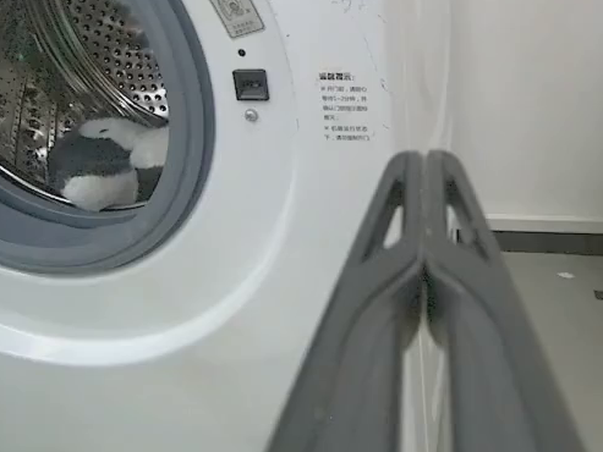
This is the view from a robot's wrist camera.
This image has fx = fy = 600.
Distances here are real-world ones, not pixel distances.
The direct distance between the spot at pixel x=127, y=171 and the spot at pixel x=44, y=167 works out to 9.3 centimeters.
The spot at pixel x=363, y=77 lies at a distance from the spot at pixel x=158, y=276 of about 26.2 centimeters.
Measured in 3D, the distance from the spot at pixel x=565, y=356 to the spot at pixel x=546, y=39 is 43.8 centimeters.
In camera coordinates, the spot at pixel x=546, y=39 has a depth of 78.2 centimeters.
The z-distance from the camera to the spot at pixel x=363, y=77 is 36.1 centimeters.
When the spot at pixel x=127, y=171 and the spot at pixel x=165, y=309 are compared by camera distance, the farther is the spot at pixel x=127, y=171.
